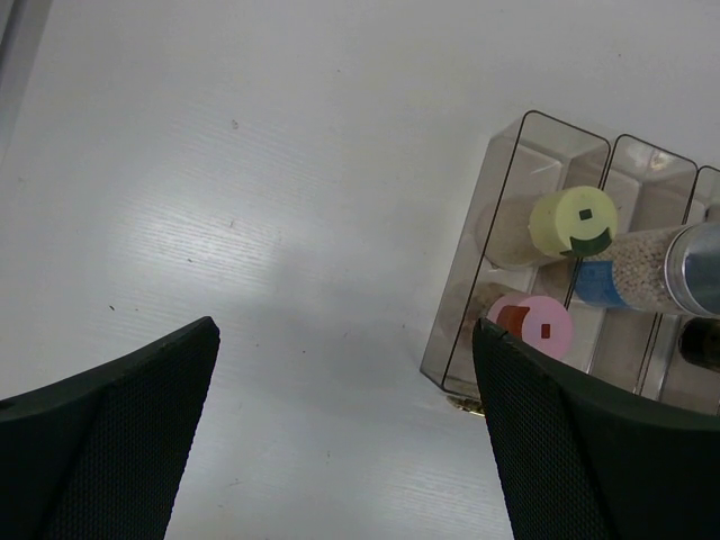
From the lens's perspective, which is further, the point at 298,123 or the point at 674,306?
the point at 298,123

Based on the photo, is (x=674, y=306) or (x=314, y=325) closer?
(x=674, y=306)

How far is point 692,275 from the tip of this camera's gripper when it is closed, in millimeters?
227

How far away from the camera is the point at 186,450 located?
0.125 meters

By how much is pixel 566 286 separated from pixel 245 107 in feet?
0.991

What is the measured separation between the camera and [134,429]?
3.81 inches

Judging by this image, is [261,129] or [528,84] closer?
[261,129]

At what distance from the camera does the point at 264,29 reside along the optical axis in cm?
36.1

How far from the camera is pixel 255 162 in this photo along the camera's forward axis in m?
0.360

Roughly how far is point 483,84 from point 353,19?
0.126 m

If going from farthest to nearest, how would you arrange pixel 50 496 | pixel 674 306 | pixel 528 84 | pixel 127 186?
1. pixel 528 84
2. pixel 127 186
3. pixel 674 306
4. pixel 50 496

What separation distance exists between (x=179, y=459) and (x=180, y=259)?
257 mm

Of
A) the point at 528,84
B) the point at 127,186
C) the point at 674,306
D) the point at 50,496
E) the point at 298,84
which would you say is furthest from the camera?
the point at 528,84

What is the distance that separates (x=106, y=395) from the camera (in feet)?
0.284

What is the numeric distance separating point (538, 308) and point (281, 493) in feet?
0.832

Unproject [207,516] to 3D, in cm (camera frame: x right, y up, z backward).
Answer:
(-12.4, -19.7, -35.5)

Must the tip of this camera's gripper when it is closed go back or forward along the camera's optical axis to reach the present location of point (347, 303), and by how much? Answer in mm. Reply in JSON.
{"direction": "forward", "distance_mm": 224}

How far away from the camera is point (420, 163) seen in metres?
0.383

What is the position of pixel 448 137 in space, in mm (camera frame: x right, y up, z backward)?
(78, 120, -388)

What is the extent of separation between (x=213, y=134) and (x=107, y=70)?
9.2 cm

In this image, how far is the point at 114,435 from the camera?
0.089 metres

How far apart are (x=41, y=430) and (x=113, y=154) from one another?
329 millimetres

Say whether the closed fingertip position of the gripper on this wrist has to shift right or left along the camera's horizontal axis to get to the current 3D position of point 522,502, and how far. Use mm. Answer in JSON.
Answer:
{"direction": "right", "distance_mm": 43}

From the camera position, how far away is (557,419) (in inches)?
3.17

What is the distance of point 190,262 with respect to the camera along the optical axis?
352 mm

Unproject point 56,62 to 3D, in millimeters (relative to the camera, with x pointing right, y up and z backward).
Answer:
(-232, 162, -335)

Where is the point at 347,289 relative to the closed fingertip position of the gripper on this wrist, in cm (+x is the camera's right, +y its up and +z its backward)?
(-0.5, 0.4, -22.4)
